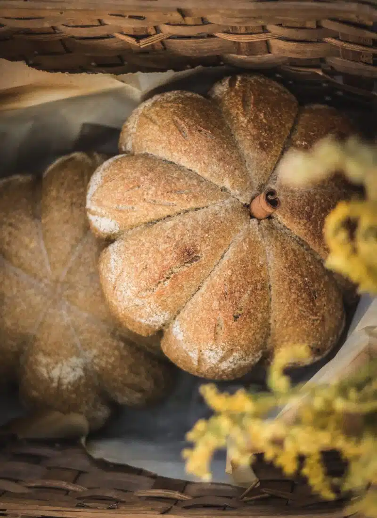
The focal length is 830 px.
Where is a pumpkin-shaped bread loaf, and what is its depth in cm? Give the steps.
Pixel: (219, 226)
Edge pixels: (213, 87), (236, 376)
Span in pixels = sqrt((236 - 213)^2 + (376 - 87)^2) = 290 px
Real span ≈ 20.5 cm
Depth = focal length * real span / span in pixels = 830 * 20.5 / 290 = 58.7 cm
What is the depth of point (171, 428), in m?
0.706
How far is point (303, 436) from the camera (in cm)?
42.5
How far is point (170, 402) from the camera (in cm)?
71.6
